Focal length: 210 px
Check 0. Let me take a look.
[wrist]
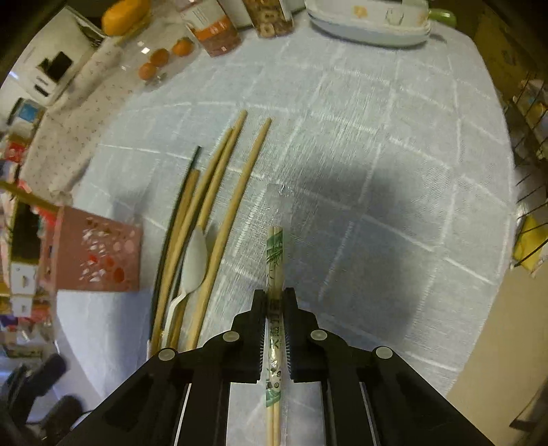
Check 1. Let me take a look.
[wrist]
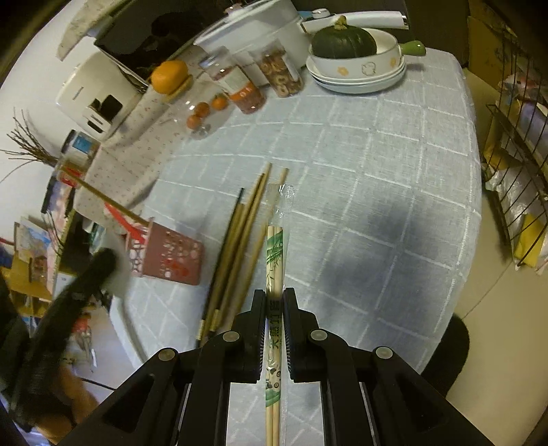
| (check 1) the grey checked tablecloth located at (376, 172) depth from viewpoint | 217 millimeters. |
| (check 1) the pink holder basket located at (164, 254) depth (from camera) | 245 millimeters. |
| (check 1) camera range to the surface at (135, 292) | 380 millimeters. |
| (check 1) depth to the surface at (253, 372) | 64 millimeters. |
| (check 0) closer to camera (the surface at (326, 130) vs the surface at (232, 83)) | The surface at (326, 130). |
